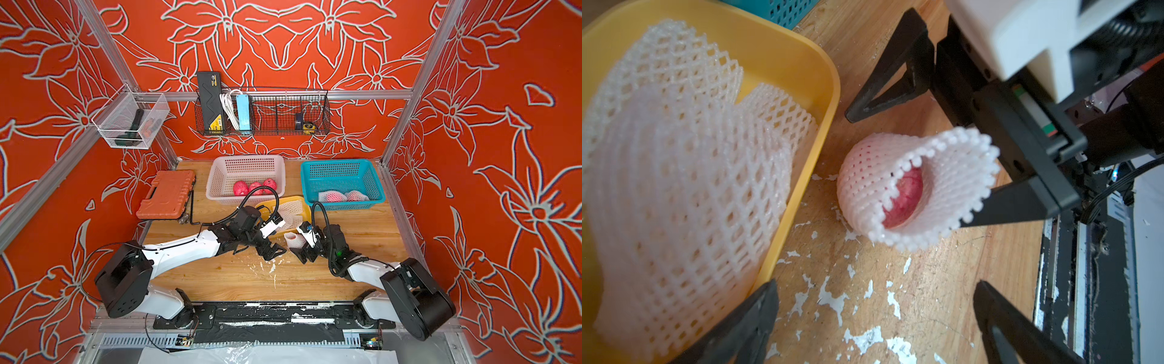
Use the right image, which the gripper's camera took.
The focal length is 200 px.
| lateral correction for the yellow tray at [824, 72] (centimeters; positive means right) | -4 |
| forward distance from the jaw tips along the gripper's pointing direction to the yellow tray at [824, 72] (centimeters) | 13 |
